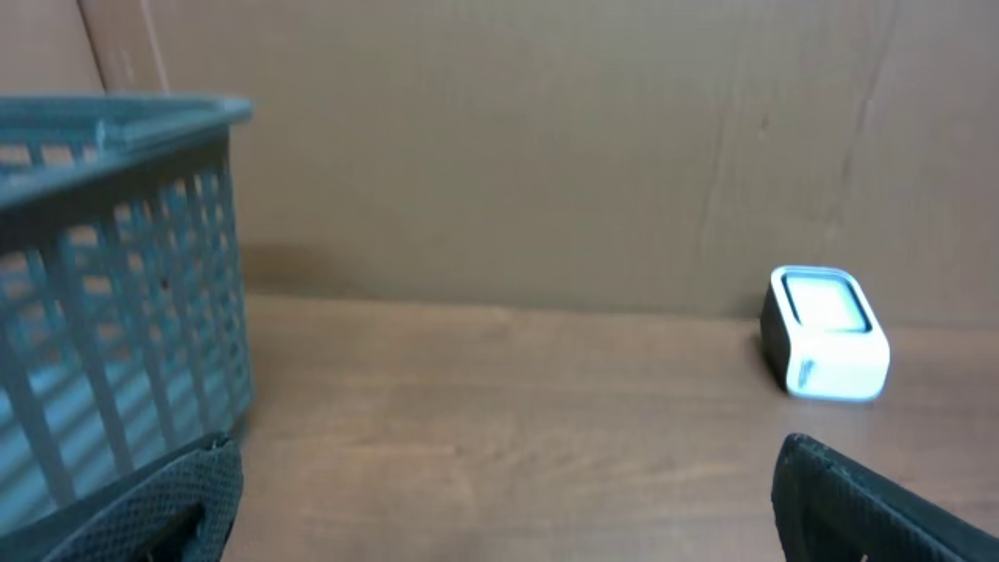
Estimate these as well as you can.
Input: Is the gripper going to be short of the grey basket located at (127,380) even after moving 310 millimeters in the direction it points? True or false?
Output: False.
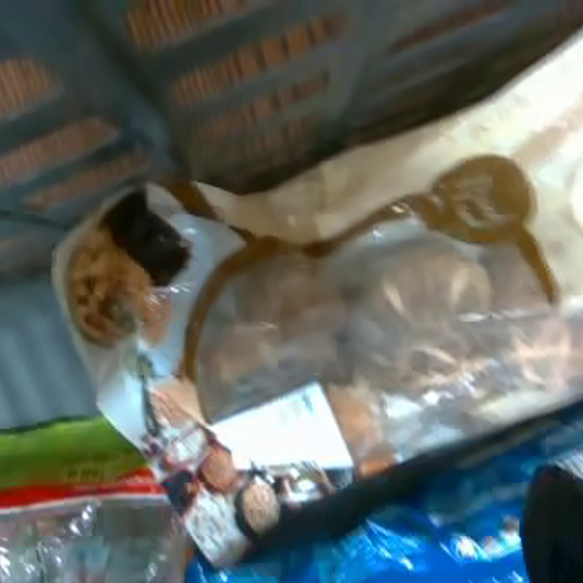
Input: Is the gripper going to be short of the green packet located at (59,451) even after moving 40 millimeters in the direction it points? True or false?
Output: True.
